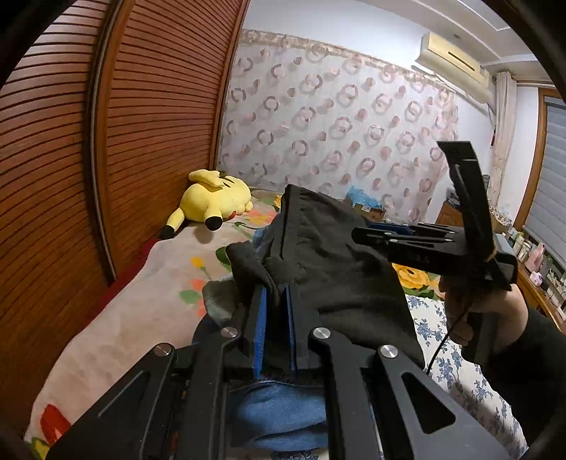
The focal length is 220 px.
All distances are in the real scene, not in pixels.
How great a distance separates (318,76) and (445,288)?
6.311 ft

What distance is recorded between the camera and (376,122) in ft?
5.089

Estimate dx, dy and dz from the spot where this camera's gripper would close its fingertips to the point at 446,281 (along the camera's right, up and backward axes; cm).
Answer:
(14.9, -0.2, -1.7)

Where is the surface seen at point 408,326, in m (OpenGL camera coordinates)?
(0.094, -0.063, -0.129)

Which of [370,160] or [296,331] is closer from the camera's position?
[296,331]

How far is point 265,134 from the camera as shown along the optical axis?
1.768m

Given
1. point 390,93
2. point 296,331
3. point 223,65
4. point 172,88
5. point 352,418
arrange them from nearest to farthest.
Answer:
point 352,418 → point 296,331 → point 172,88 → point 223,65 → point 390,93

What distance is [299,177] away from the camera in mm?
1898

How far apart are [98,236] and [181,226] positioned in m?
0.372

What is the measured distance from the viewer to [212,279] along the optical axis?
0.567m

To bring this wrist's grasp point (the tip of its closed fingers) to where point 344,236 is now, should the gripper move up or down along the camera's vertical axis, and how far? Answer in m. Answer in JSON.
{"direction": "up", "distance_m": 0.037}

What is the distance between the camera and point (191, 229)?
0.747m

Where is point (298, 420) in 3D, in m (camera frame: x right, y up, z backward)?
(0.012, -0.108, -0.097)

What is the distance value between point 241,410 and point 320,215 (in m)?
0.194

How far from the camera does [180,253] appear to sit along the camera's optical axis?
2.041ft

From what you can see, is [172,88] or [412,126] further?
[412,126]

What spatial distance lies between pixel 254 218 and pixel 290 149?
1.119 meters

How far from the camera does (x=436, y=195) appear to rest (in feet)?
5.631

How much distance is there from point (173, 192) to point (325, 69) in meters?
1.622

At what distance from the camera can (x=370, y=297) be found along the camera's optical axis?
0.483 feet

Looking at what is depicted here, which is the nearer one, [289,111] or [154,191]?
[154,191]

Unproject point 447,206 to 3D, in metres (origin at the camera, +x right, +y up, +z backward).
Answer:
(1.679, 0.318, -1.666)

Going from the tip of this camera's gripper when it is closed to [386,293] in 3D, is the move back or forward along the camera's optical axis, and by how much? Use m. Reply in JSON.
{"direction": "forward", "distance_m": 0.026}

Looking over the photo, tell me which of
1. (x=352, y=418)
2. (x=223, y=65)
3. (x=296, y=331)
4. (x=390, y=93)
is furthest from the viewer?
(x=390, y=93)

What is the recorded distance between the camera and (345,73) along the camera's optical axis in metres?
1.392

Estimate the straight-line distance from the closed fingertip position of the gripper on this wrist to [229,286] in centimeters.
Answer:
3.1

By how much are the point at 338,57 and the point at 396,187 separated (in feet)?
4.186
